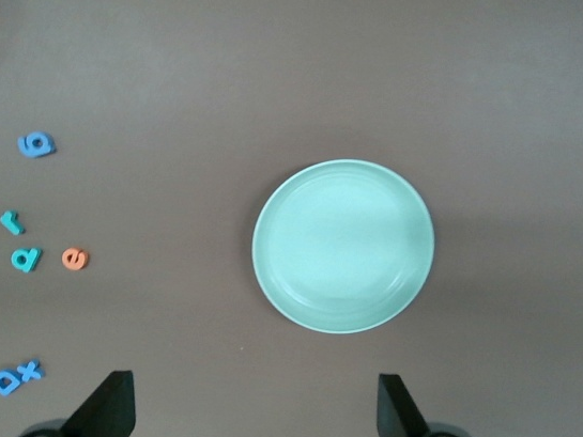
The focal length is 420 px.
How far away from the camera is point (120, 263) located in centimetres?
47.9

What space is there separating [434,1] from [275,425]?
0.527m

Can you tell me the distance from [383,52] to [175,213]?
283 millimetres

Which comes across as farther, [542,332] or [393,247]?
[542,332]

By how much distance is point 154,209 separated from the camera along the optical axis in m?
0.467

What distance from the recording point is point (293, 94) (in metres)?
0.443

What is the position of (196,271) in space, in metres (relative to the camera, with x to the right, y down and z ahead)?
(-0.112, 0.063, 0.482)

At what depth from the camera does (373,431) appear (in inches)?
20.76

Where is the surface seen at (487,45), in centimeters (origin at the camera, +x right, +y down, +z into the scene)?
(20.3, -18.0, 43.5)

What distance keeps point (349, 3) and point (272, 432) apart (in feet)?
1.687

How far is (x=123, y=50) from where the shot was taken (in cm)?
43.3

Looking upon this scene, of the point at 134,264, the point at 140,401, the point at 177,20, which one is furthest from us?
the point at 140,401

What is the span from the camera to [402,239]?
0.466 m

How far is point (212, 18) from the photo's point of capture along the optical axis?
42.8 cm

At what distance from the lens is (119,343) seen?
0.500 meters

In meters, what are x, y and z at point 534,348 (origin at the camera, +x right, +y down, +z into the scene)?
(0.300, 0.161, 0.505)

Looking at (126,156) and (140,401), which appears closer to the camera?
(126,156)

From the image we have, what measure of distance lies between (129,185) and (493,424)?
0.542 meters

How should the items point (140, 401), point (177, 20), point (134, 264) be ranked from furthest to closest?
point (140, 401)
point (134, 264)
point (177, 20)

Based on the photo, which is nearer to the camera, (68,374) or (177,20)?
(177,20)

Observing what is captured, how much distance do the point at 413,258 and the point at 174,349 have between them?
1.007 feet

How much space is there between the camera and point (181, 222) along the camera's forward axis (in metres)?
0.471

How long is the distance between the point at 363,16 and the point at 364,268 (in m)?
0.269
